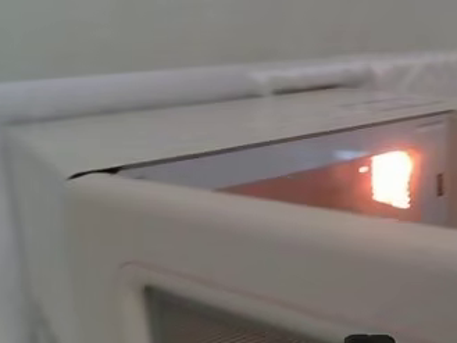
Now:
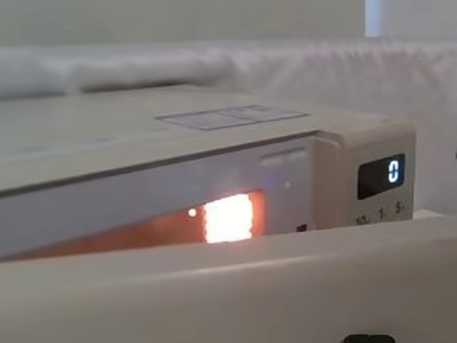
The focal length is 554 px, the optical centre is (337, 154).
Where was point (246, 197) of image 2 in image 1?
[404, 153]
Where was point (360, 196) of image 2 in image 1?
out of view
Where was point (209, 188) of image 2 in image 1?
[390, 142]
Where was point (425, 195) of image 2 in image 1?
out of view
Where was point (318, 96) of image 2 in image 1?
[435, 95]
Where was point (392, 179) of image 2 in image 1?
out of view
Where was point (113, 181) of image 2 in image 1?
[345, 133]
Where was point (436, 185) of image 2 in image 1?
out of view
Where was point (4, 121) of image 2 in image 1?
[249, 110]
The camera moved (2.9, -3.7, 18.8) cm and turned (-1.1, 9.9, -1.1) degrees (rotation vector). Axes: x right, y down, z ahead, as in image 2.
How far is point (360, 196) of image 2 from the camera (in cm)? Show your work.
In image 1: out of view, so can't triangulate
Estimated depth ≈ 35.7 cm
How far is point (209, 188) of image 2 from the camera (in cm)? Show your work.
In image 1: (390, 142)
Lens distortion: small
Without the rotation = (390, 142) rotated by (1.1, -9.9, 1.1) degrees = (294, 131)
Shift in x = 294 − 209 = 85 px
Pixels from centre = 294 − 337 = -43 px
Depth = (focal length × move right − pixels from centre × move ahead) ÷ shift = (554 × 2.9 − (-43) × 18.8) ÷ 85 = (1606.6 − (-808.4)) ÷ 85 = 2415 ÷ 85 = 28.4 cm
